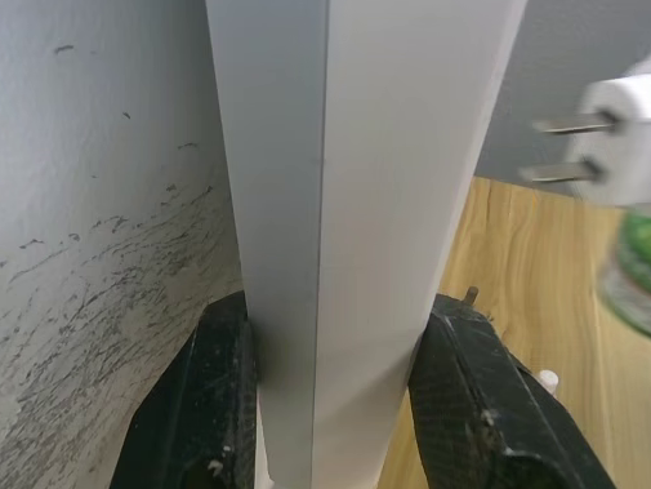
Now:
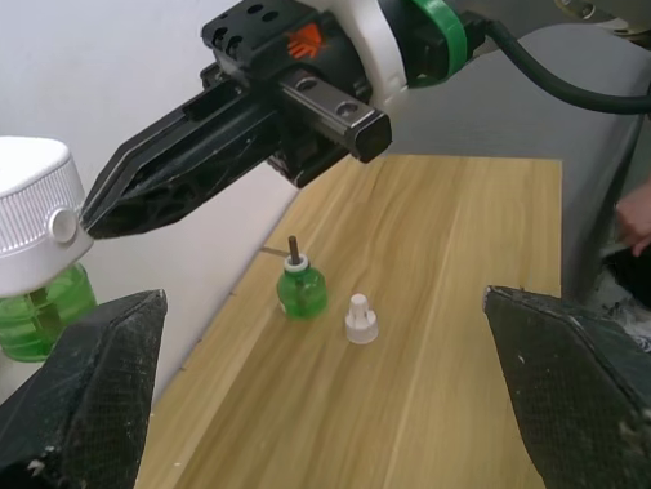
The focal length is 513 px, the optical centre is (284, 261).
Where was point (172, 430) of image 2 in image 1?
out of view
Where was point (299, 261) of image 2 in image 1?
hidden
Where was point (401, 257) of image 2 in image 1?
[546, 314]
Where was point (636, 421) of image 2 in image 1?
on the gripper
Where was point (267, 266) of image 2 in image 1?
hidden
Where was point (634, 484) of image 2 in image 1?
on the gripper
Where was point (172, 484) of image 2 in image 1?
out of view
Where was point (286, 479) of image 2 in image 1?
out of view
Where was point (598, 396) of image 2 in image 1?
on the gripper
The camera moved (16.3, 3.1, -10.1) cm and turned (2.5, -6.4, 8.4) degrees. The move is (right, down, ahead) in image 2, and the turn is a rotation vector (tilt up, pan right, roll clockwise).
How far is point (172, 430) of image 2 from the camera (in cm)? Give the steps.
Same point in image 1: out of view, so can't triangulate
Depth ≈ 40.0 cm
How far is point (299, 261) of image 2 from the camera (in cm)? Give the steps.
Same point in image 1: hidden, so can't triangulate
Depth ≈ 46.0 cm
